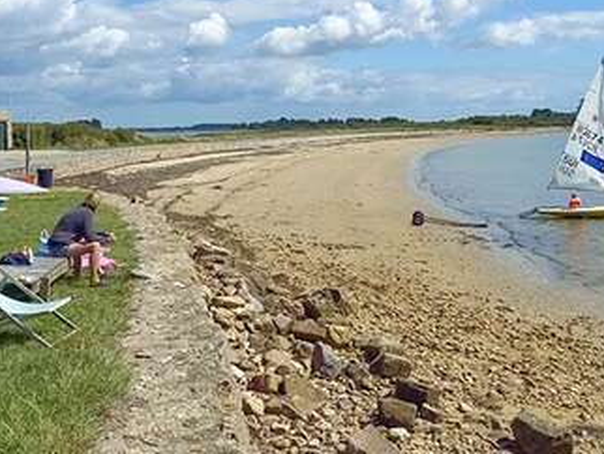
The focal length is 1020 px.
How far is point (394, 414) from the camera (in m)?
8.805
